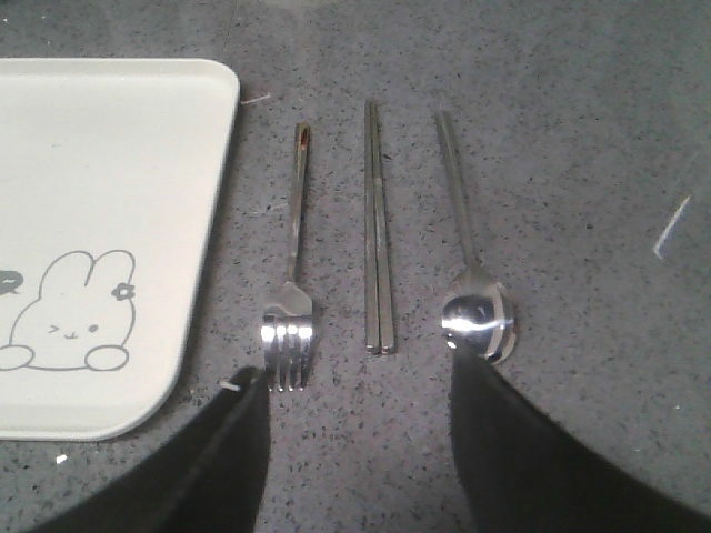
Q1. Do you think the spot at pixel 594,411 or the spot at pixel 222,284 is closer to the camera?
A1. The spot at pixel 594,411

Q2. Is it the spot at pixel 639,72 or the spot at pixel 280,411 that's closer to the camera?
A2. The spot at pixel 280,411

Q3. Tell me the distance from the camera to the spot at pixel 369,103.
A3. Approx. 37.7 centimetres

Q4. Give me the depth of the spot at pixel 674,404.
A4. Approx. 24.8 centimetres

